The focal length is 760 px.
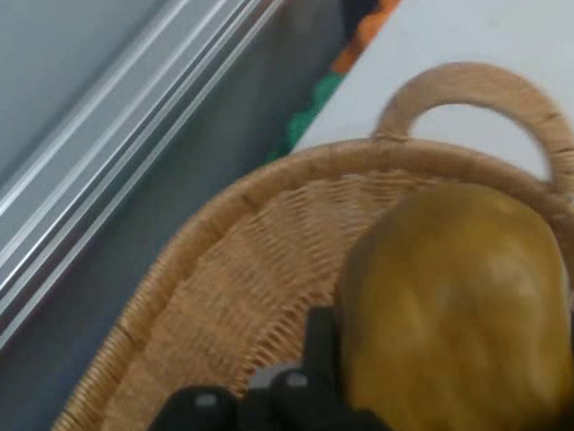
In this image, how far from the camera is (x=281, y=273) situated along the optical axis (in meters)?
0.430

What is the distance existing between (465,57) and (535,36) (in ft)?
0.161

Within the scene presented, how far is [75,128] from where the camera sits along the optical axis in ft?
1.725

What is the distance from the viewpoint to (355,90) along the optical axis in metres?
0.520

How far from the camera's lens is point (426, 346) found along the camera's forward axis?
0.493 ft

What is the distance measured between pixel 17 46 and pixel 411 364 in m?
0.416

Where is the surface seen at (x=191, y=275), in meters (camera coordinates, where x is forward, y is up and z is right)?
(0.410, -0.032, -0.051)

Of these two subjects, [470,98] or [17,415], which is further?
[17,415]

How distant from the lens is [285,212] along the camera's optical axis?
42.5cm

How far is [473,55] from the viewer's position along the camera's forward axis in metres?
0.522

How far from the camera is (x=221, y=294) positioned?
16.45 inches

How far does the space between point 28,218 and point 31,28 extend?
12.2cm

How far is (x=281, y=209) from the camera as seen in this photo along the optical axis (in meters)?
0.424

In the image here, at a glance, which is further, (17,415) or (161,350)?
(17,415)

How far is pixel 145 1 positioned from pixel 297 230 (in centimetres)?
24.8

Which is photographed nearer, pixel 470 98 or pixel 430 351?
pixel 430 351

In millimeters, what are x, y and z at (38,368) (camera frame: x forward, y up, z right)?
(611, -121, -196)
